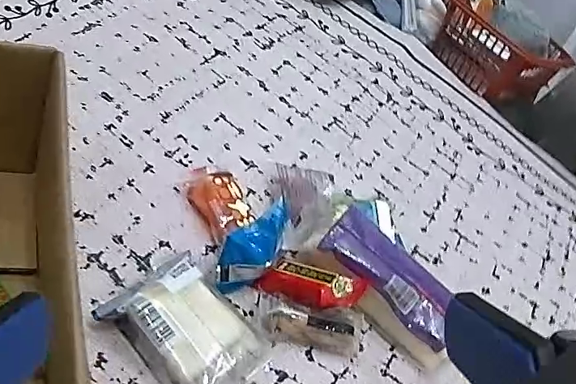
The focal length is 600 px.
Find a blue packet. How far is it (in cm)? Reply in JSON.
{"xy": [250, 250], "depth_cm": 31.5}
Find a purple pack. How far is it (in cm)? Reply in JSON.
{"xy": [380, 275], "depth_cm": 33.0}
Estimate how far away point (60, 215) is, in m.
0.23
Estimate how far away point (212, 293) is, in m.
0.30
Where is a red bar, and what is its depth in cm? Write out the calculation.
Location: (309, 281)
Edge pixels: (265, 273), (359, 298)
Size in the image = √((359 − 265)² + (298 − 273)²) = 97 px
Physical size ≈ 5.5 cm
Distance from the camera = focal length × physical size ÷ size in the image = 600 × 5.5 ÷ 97 = 34.0 cm
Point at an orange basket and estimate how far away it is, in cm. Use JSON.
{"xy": [489, 42], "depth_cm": 59.4}
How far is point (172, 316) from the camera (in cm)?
27.8
